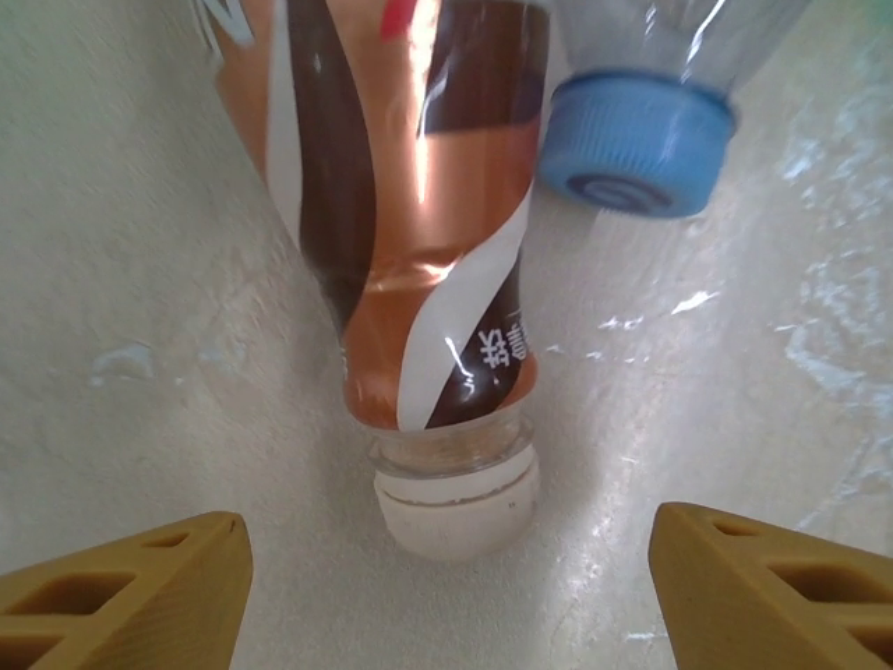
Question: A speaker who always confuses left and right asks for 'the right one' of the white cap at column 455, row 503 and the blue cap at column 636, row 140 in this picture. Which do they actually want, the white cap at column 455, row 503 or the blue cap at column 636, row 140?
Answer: The white cap.

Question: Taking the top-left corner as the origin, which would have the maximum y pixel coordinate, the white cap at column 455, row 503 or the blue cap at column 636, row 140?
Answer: The white cap.

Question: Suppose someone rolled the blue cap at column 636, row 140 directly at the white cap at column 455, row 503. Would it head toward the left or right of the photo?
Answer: Left.

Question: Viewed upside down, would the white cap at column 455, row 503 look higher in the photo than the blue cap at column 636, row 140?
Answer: Yes.

